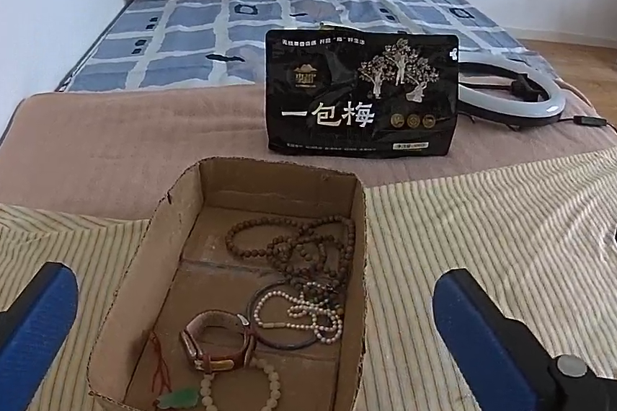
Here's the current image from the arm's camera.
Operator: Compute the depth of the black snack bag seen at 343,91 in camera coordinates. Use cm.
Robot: roughly 51.5 cm
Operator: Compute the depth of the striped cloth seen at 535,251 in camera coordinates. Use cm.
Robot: roughly 38.1 cm
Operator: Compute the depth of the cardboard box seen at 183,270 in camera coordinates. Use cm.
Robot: roughly 39.5 cm
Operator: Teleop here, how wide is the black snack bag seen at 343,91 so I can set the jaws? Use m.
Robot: roughly 0.150 m
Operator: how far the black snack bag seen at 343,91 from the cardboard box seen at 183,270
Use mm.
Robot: roughly 275 mm
